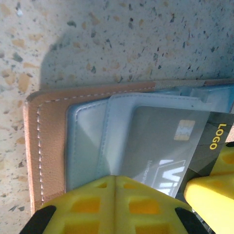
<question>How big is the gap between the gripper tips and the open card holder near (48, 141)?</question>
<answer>Around 1.7 inches</answer>
